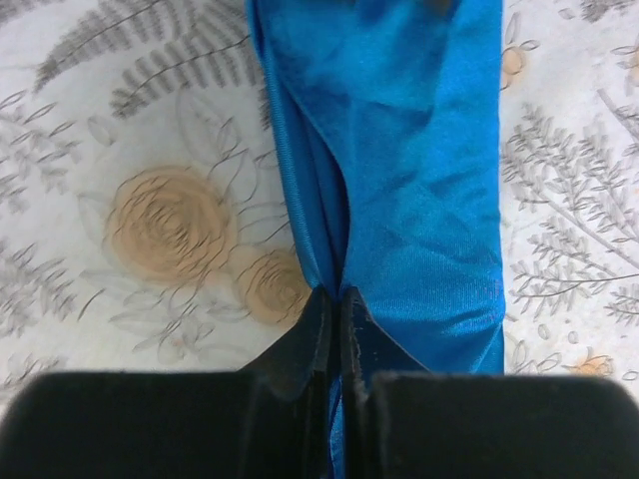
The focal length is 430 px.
**Give the depth of the spot at pixel (567, 83) relative to the camera. Use centimetres.**
Looking through the camera, the spot at pixel (567, 83) is about 16.2 centimetres away.

**Please report the distance between the lens and the spot at pixel (439, 239). Use centimetres.**
The spot at pixel (439, 239) has a depth from the camera of 15.9 centimetres.

**What is the Euclidean distance between the spot at pixel (610, 92) and the spot at pixel (567, 83) (centimetres)?**
In the real scene, the spot at pixel (610, 92) and the spot at pixel (567, 83) are separated by 2.1 centimetres, point to point.

**What is the depth value of the spot at pixel (428, 234) (centimetres)?**
The range from the camera to the spot at pixel (428, 234) is 15.7 centimetres.

**For this image, determine the depth of the spot at pixel (68, 194). Use centimetres.**
The spot at pixel (68, 194) has a depth from the camera of 13.6 centimetres.

**in the picture how much farther away the spot at pixel (610, 92) is than the spot at pixel (139, 70)
Use centimetres.**
The depth offset of the spot at pixel (610, 92) relative to the spot at pixel (139, 70) is 3.1 centimetres.

**If you stretched a string from the spot at pixel (68, 194) straight to the spot at pixel (139, 70), how long would it be (centimetres)?**
The segment joining the spot at pixel (68, 194) and the spot at pixel (139, 70) has a length of 4.4 centimetres.

**I'm wondering how far the spot at pixel (428, 234) is from the spot at pixel (439, 120). Use centimetres.**
Taking depth into account, the spot at pixel (439, 120) and the spot at pixel (428, 234) are 4.1 centimetres apart.

